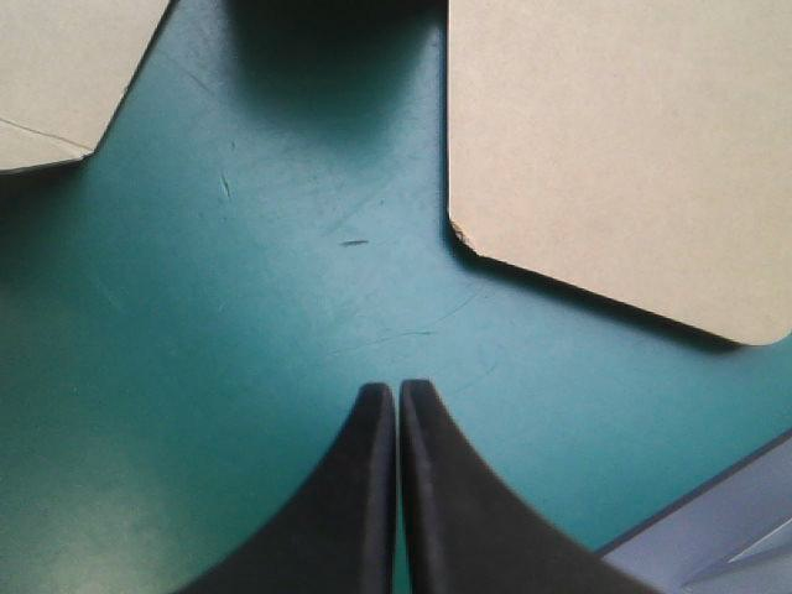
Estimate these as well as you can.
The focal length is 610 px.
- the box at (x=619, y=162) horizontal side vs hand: right
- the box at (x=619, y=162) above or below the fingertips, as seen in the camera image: above
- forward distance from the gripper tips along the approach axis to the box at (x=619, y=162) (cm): 12.9
